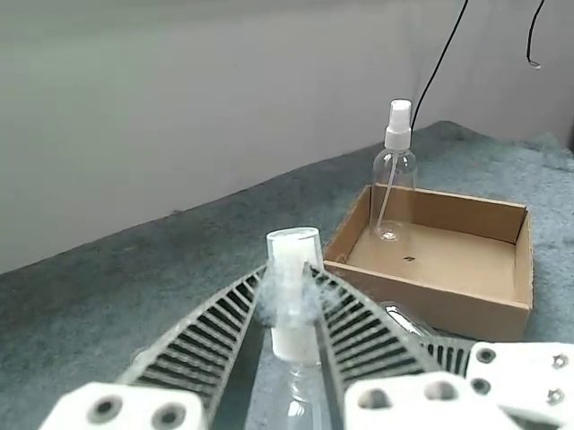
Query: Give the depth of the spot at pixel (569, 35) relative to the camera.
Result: Around 88.5cm.
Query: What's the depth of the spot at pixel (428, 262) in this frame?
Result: It's about 39.0cm away.
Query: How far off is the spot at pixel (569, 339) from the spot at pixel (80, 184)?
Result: Approximately 45.8cm.
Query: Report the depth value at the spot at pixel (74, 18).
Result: Depth: 36.2cm.
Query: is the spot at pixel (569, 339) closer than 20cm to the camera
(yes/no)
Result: No.
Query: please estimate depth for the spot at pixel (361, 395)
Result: Its depth is about 7.6cm.
